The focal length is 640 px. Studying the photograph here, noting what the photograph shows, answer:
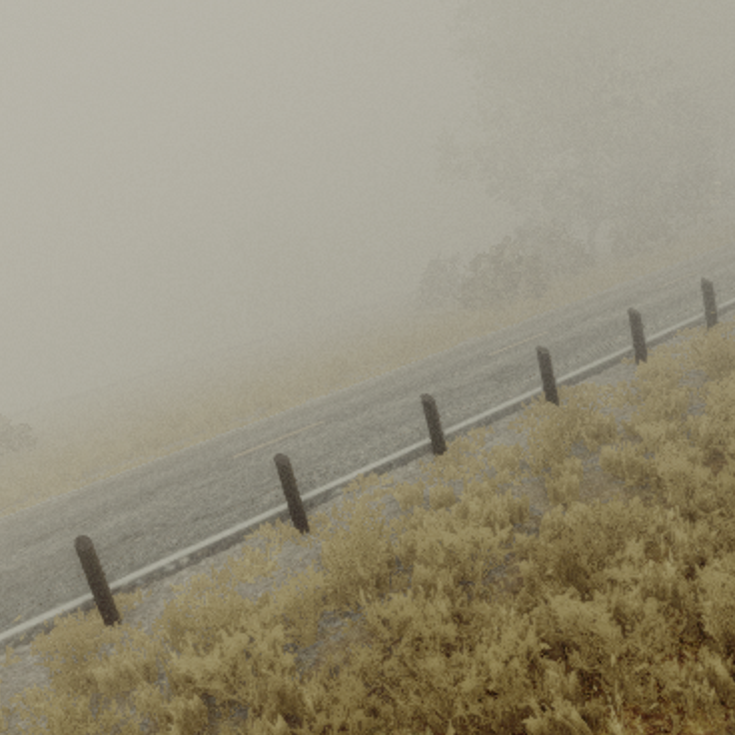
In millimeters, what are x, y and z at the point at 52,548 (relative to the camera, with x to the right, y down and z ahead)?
(-4847, 2787, 9056)

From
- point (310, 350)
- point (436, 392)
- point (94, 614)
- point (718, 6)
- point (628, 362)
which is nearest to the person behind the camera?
point (94, 614)

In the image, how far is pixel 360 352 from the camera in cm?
2417

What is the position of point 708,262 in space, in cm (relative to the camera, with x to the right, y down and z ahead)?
(1151, -335, 2419)

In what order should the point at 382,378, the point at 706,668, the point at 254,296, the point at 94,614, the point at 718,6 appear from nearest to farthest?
the point at 706,668 < the point at 94,614 < the point at 382,378 < the point at 718,6 < the point at 254,296

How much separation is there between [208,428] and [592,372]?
10170 mm

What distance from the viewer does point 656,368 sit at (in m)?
10.8

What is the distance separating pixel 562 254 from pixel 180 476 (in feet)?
90.0

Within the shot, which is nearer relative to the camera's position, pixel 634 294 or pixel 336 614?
pixel 336 614

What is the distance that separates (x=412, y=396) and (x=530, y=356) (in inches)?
120

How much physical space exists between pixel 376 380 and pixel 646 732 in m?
14.1

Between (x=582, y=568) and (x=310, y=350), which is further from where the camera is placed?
(x=310, y=350)

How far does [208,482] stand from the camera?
10760 mm

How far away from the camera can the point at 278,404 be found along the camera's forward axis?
18.9m

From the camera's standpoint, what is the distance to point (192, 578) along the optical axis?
683 cm

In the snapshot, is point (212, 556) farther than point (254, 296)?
No

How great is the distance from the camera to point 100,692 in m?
5.00
